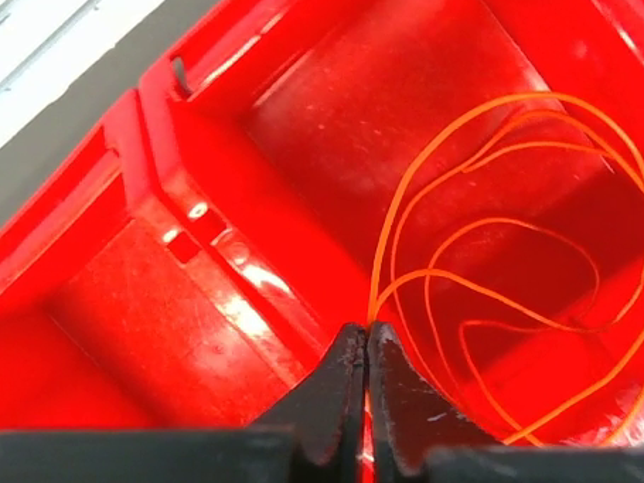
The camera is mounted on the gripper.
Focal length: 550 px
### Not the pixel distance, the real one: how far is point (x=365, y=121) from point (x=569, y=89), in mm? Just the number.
74

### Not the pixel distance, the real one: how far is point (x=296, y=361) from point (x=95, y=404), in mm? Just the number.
127

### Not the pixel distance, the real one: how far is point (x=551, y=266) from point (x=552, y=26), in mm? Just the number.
93

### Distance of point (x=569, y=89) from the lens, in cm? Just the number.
18.2

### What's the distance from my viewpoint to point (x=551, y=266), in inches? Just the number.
8.3

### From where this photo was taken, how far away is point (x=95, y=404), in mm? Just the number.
238

